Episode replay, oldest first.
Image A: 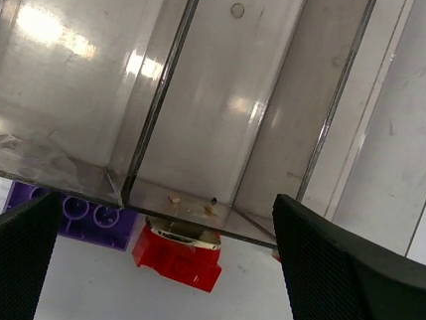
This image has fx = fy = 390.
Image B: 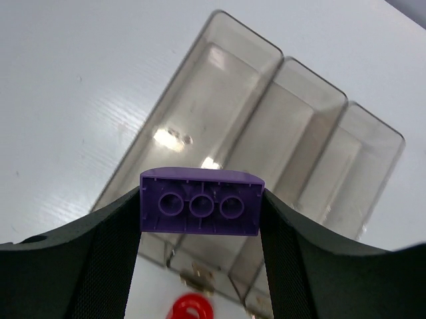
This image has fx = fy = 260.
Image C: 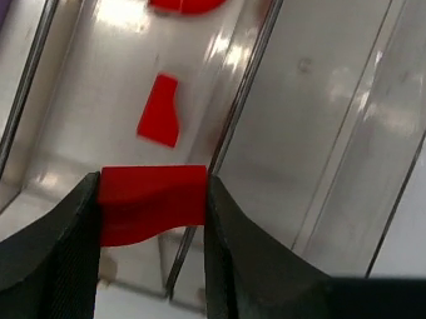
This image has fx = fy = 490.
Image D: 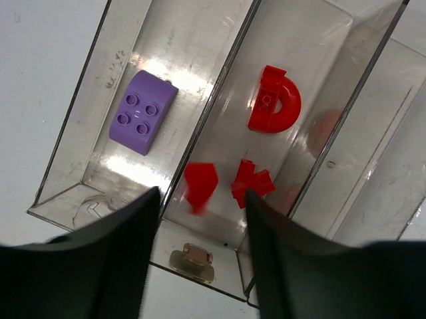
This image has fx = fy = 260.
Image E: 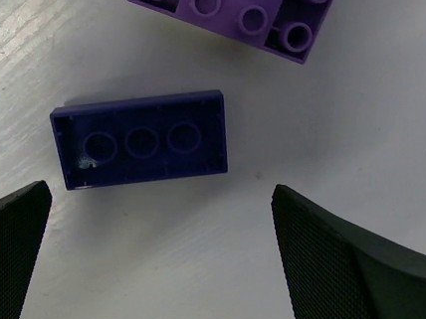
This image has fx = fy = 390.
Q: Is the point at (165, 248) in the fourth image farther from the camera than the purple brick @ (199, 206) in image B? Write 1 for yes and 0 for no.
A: 1
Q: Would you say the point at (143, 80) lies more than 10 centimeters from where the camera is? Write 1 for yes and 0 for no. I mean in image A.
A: 1
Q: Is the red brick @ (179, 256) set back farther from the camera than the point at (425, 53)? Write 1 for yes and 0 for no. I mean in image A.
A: 0
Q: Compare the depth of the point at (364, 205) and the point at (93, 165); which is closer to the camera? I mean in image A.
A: the point at (93, 165)
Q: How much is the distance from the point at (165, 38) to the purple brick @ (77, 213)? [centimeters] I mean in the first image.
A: roughly 10 centimeters
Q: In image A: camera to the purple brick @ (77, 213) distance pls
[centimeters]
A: roughly 19 centimeters
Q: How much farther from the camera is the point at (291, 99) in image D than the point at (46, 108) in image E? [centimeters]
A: 6 centimeters
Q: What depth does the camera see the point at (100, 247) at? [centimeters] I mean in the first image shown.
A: roughly 22 centimeters
